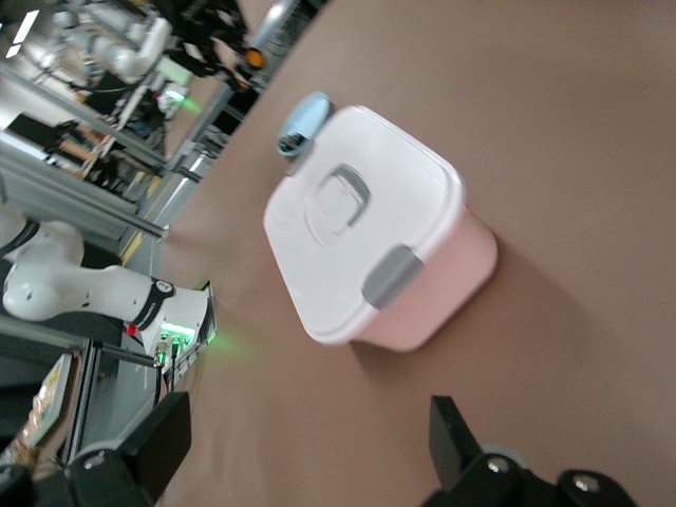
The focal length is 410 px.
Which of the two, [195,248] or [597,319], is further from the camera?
[195,248]

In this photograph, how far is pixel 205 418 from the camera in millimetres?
816

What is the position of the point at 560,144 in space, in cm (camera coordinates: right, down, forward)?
(27.3, -13.8, 50.4)

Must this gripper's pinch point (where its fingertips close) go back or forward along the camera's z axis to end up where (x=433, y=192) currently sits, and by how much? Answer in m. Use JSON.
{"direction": "forward", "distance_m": 0.240}

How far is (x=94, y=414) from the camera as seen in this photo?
1.551 meters

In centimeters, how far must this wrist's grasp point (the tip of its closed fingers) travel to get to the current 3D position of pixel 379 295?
24.3

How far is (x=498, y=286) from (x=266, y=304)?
489mm

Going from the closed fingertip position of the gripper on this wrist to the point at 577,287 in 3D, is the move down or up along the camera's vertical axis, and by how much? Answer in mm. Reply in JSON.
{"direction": "up", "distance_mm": 26}

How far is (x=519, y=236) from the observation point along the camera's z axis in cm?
49.1

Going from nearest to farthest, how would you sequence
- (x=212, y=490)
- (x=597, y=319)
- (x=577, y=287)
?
(x=597, y=319) → (x=577, y=287) → (x=212, y=490)

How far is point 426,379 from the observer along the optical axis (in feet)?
1.640

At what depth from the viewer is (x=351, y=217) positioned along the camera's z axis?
48.6 centimetres

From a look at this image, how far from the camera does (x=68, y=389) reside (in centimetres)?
159.3

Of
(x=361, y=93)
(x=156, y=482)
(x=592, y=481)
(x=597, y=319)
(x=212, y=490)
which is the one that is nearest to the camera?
(x=592, y=481)

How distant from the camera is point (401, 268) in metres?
0.394

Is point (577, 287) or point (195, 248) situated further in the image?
point (195, 248)

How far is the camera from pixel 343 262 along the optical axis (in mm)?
461

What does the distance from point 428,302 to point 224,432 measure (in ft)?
1.670

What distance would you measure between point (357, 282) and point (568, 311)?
21.8 centimetres

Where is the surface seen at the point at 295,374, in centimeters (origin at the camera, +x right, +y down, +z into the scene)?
(-7.5, 19.7, 67.7)

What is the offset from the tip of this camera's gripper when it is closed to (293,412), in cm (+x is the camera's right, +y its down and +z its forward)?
(-6.4, 18.8, 47.9)

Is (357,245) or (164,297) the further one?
(164,297)

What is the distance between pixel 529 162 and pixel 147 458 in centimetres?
53.7

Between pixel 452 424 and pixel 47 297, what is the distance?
87.0 centimetres

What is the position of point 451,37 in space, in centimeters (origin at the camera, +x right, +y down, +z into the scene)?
(20.9, -41.0, 76.3)

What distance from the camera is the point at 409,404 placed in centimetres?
50.1

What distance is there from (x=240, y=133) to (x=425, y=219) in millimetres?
1174
